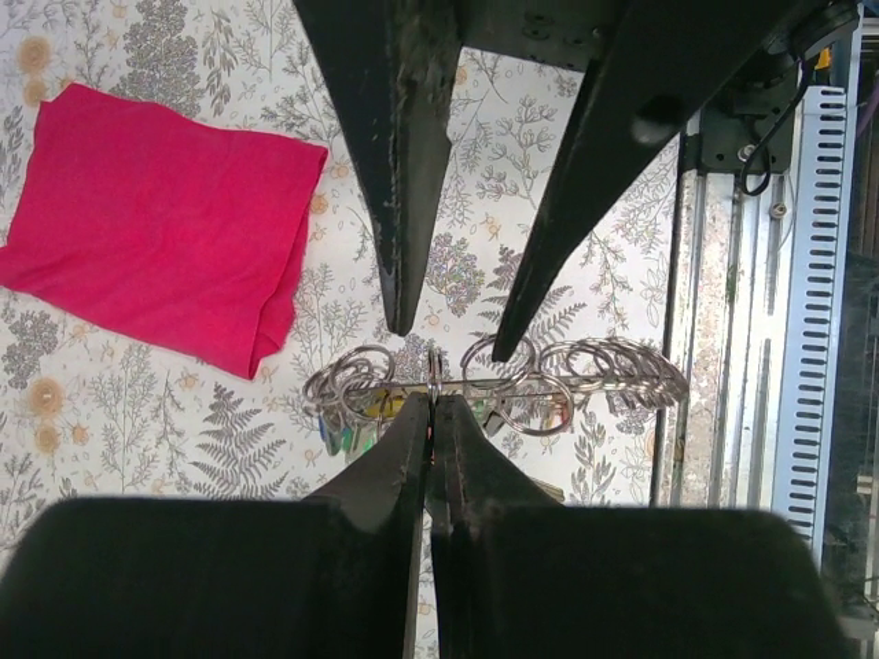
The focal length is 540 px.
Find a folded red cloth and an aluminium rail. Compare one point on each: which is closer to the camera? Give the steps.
Folded red cloth: at (151, 220), depth ~ 50.6 cm
Aluminium rail: at (811, 302), depth ~ 43.1 cm
Depths: 43.1 < 50.6
Answer: aluminium rail
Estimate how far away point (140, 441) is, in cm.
52.1
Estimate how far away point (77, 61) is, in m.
0.545
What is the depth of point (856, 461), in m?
0.423
